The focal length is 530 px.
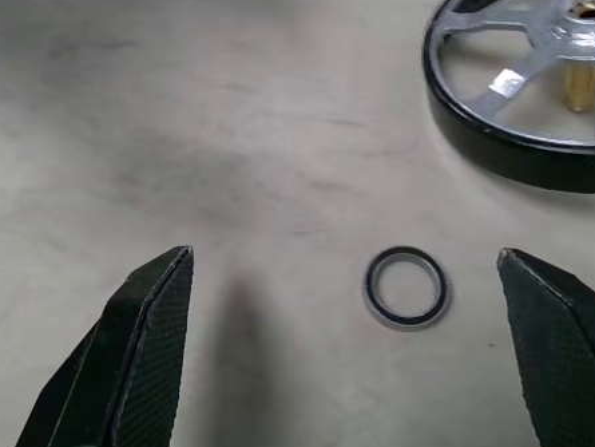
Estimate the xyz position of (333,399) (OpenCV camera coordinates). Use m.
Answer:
(0.007, 0.035, 0.107)

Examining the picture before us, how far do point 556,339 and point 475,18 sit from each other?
0.09 m

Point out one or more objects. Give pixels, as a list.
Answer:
- small ring [408, 287]

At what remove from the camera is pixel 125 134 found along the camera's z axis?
0.15 metres

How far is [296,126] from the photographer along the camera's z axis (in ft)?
0.47

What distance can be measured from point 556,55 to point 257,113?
7.7cm

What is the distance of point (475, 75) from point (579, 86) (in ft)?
0.09

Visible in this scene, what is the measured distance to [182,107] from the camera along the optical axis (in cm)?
15.2

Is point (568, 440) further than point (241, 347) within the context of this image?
No

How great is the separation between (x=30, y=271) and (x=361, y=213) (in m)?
0.08

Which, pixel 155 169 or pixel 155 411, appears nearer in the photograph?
pixel 155 411

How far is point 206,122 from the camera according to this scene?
14.8cm

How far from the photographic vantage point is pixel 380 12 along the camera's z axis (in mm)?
165

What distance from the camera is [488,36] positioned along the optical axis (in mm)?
152

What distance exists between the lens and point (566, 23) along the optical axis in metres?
0.12

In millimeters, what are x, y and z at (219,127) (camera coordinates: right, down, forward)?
(-22, -27, 146)

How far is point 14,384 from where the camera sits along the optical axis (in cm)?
11.6
